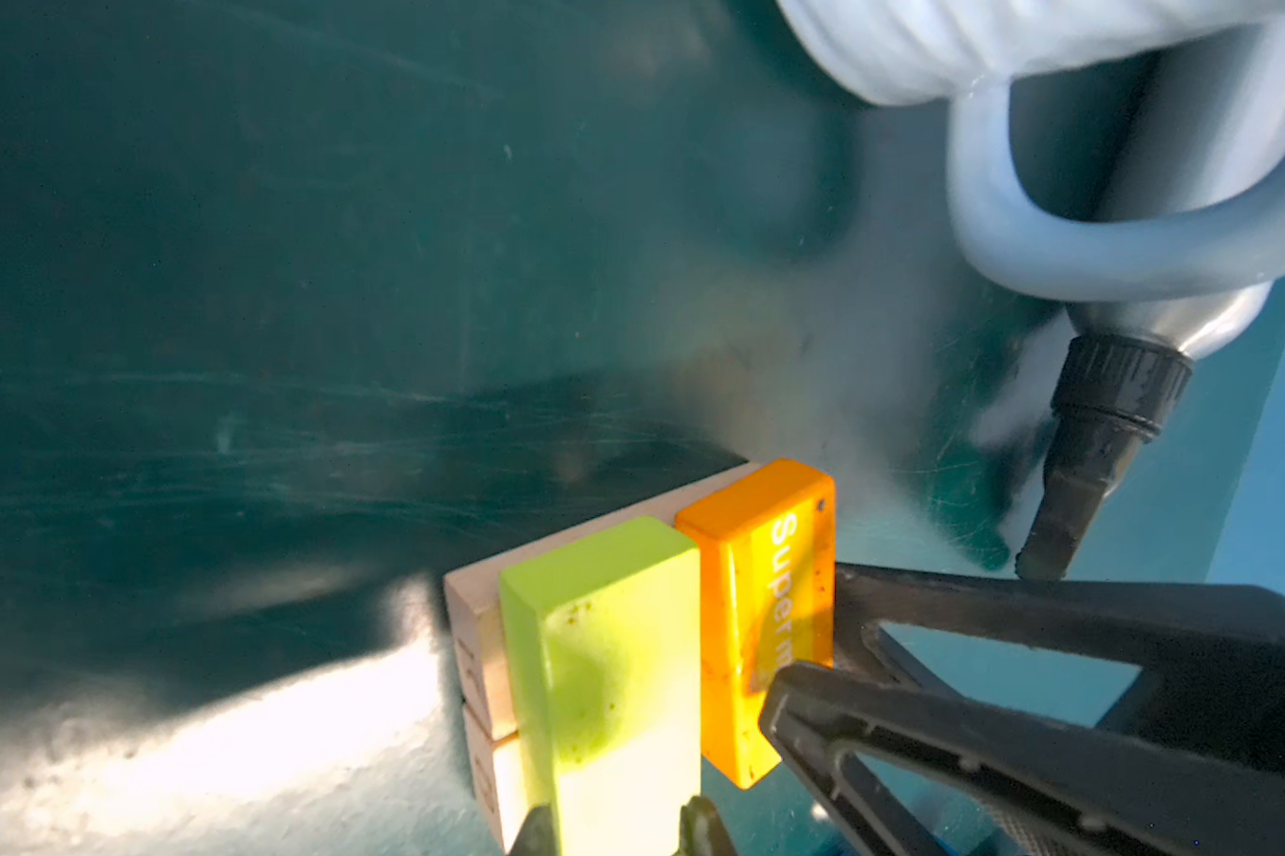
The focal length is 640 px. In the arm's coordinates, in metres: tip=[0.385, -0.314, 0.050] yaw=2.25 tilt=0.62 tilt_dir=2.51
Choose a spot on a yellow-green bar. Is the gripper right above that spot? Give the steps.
Yellow-green bar: pixel (605, 666)
Going straight down, the gripper lands at: (576, 792)
Gap right in the image ≈ 0.006 m
Gap up in the image ≈ 0.020 m
Image right, in the arm's axes = (cos(yaw), sin(yaw)) = (cos(2.25), sin(2.25)) = (-0.628, 0.778)
Image up, in the arm's axes = (-sin(yaw), cos(yaw)) = (-0.778, -0.628)
Move = gap right × image right + gap up × image up = 0.006 × (-0.628, 0.778) + 0.020 × (-0.778, -0.628) = (-0.019, -0.008) m
Target = tip + move = (0.385, -0.314) + (-0.019, -0.008) = (0.366, -0.322) m
Length of the move = √((-0.019)² + (-0.008)²) = 0.021 m
Lined up (within 0.02 m)? 0.021 ≥ 0.02, so no
